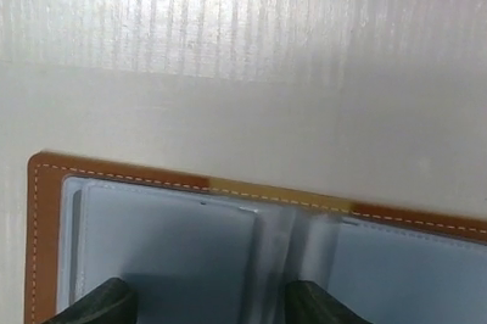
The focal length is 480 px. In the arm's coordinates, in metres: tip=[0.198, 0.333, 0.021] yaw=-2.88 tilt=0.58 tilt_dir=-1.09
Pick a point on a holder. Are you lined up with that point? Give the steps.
Holder: at (427, 295)
Going straight down, the gripper lands at: (209, 290)
Gap right in the image ≈ 0.065 m
Gap up in the image ≈ 0.002 m
Image right, in the arm's axes = (cos(yaw), sin(yaw)) = (cos(-2.88), sin(-2.88)) = (-0.966, -0.259)
Image up, in the arm's axes = (-sin(yaw), cos(yaw)) = (0.259, -0.966)
Move = gap right × image right + gap up × image up = 0.065 × (-0.966, -0.259) + 0.002 × (0.259, -0.966) = (-0.062, -0.019) m
New position = tip + move = (0.198, 0.333) + (-0.062, -0.019) = (0.136, 0.314) m
Distance to move = √((-0.062)² + (-0.019)²) = 0.065 m
Lined up (within 0.02 m)? 0.065 ≥ 0.02, so no
